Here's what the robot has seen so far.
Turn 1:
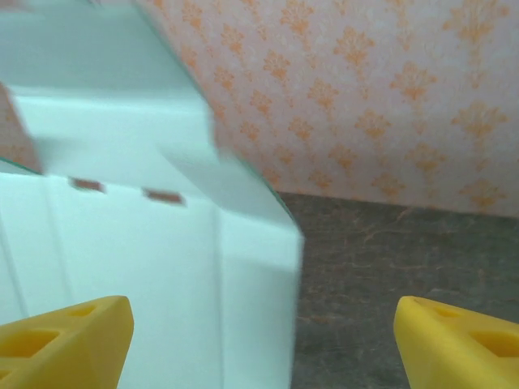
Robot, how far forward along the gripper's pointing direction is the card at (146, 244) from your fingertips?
Roughly 6.4 cm.
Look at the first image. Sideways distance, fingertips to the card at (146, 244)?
5.9 cm left.
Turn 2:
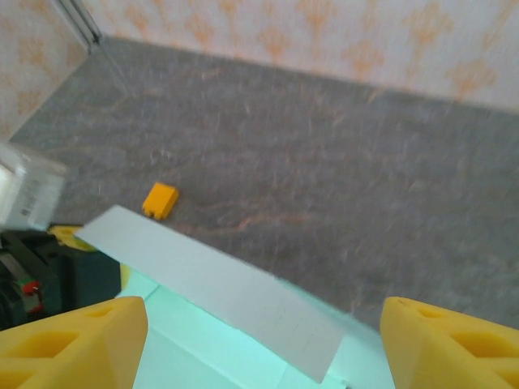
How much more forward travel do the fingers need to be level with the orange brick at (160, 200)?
Roughly 29.8 cm.
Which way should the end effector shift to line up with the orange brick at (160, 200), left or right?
Left.
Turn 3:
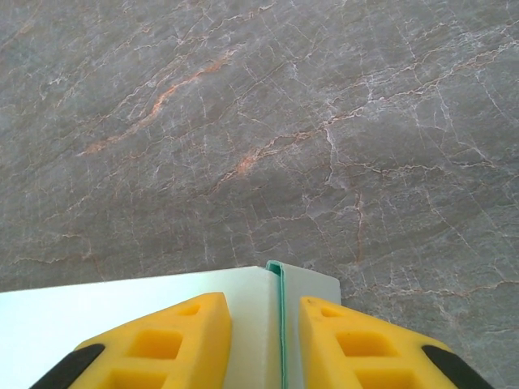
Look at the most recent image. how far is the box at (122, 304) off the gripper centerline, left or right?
5.0 cm left.
